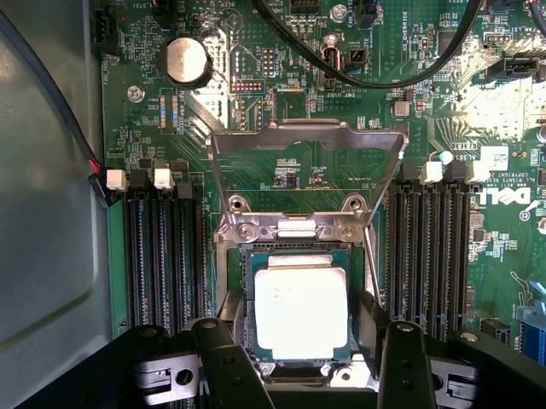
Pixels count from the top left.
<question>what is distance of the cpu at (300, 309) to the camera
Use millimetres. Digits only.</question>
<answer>145</answer>
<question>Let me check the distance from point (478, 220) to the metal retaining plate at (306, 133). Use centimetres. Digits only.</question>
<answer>11.1</answer>
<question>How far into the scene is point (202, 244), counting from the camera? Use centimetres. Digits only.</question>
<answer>16.1</answer>
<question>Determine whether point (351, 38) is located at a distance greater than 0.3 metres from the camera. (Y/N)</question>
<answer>N</answer>
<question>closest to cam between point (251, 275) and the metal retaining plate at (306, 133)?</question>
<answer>metal retaining plate at (306, 133)</answer>
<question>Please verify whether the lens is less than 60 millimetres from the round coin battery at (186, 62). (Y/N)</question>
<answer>N</answer>
